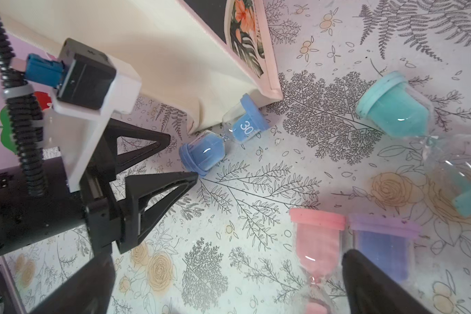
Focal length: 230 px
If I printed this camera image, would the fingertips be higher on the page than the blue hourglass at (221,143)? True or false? false
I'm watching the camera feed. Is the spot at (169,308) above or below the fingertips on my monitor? below
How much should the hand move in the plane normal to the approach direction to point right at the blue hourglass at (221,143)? left by 0.7 cm, down by 3.9 cm
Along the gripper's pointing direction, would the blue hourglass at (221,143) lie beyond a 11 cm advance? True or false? true
